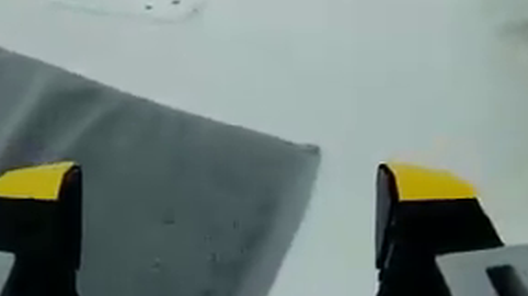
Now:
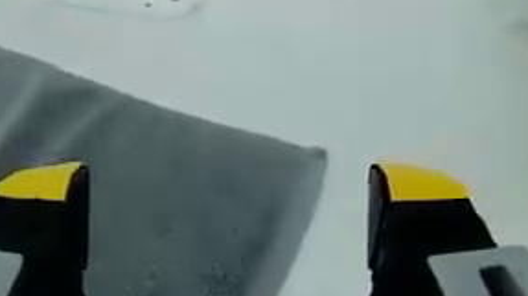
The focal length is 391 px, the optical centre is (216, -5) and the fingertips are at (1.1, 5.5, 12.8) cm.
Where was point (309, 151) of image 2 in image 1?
[303, 147]
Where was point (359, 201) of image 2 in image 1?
[363, 198]
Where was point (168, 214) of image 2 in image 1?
[170, 208]
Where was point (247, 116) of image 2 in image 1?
[246, 115]
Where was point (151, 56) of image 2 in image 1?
[152, 57]
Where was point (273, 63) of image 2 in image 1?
[270, 64]
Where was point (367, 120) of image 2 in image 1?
[362, 118]
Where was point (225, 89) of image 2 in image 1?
[224, 89]
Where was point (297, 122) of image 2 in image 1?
[295, 120]
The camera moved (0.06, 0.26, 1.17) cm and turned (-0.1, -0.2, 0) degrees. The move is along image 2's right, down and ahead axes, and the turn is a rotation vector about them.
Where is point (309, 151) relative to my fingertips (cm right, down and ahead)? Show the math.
Same point in image 1: (303, 147)
Lens distortion: too large to triangulate
Estimated depth ≈ 22.0 cm
Right of the camera ≈ 5.7 cm
Down from the camera ≈ 9.5 cm
Offset = (right, down, depth) - fingertips = (5.7, 9.5, 22.0) - (1.1, 5.5, 12.8) = (4.6, 4.0, 9.2) cm
If I closed now, would that point be between the fingertips? no
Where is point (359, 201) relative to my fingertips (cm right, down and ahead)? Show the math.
Same point in image 1: (363, 198)
Lens distortion: too large to triangulate
Estimated depth ≈ 17.8 cm
Right of the camera ≈ 7.7 cm
Down from the camera ≈ 11.0 cm
Offset = (right, down, depth) - fingertips = (7.7, 11.0, 17.8) - (1.1, 5.5, 12.8) = (6.6, 5.5, 5.0) cm
If I closed now, would that point be between the fingertips? no
